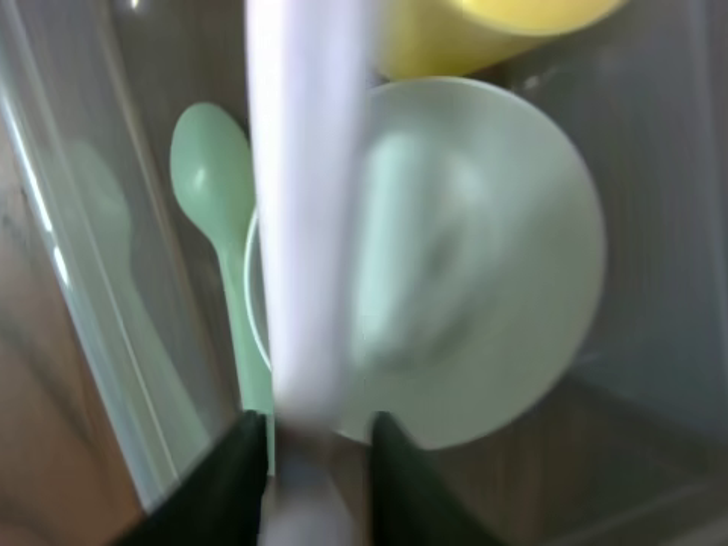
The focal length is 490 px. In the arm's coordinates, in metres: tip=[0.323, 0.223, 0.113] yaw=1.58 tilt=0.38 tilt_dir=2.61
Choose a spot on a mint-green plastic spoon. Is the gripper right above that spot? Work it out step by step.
Mint-green plastic spoon: pixel (211, 160)
Spot straight below the gripper: (309, 447)
Error right in the picture: about -0.018 m
Error up in the picture: about 0.066 m
Picture right, in the arm's axes = (cos(yaw), sin(yaw)) = (cos(1.58), sin(1.58)) = (-0.009, 1.000)
Picture up, in the arm's axes = (-sin(yaw), cos(yaw)) = (-1.000, -0.009)
Move = error right * picture right + error up * picture up = -0.018 * (-0.009, 1.000) + 0.066 * (-1.000, -0.009) = (-0.066, -0.019) m
Target = tip + move = (0.323, 0.223) + (-0.066, -0.019) = (0.257, 0.204) m
Distance to move = sqrt((-0.066)^2 + (-0.019)^2) = 0.069 m
Lined up (within 0.02 m)? 0.069 >= 0.02, so no
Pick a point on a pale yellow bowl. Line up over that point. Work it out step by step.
Pale yellow bowl: pixel (449, 37)
Spot straight below the gripper: (309, 447)
Error right in the picture: about 0.046 m
Error up in the picture: about 0.095 m
Picture right, in the arm's axes = (cos(yaw), sin(yaw)) = (cos(1.58), sin(1.58)) = (-0.009, 1.000)
Picture up, in the arm's axes = (-sin(yaw), cos(yaw)) = (-1.000, -0.009)
Move = error right * picture right + error up * picture up = 0.046 * (-0.009, 1.000) + 0.095 * (-1.000, -0.009) = (-0.095, 0.045) m
Target = tip + move = (0.323, 0.223) + (-0.095, 0.045) = (0.228, 0.268) m
Distance to move = sqrt((-0.095)^2 + 0.045^2) = 0.105 m
Lined up before moving (within 0.02 m)? 0.105 >= 0.02, so no
